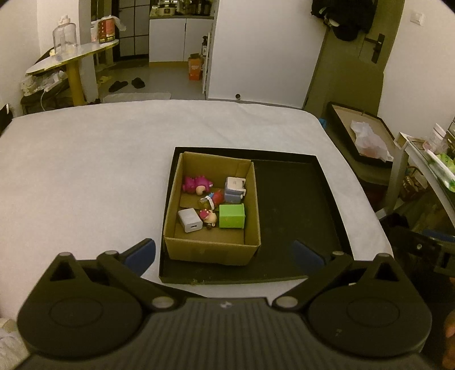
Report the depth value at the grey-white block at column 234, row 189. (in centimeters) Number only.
43.3
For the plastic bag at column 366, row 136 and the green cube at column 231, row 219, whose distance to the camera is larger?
plastic bag
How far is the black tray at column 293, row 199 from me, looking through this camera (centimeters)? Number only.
50.2
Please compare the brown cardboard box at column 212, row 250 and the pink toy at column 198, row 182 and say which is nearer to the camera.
brown cardboard box
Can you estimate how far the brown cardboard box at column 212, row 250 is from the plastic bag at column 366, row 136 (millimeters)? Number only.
764
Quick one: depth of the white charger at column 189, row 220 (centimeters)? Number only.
39.3
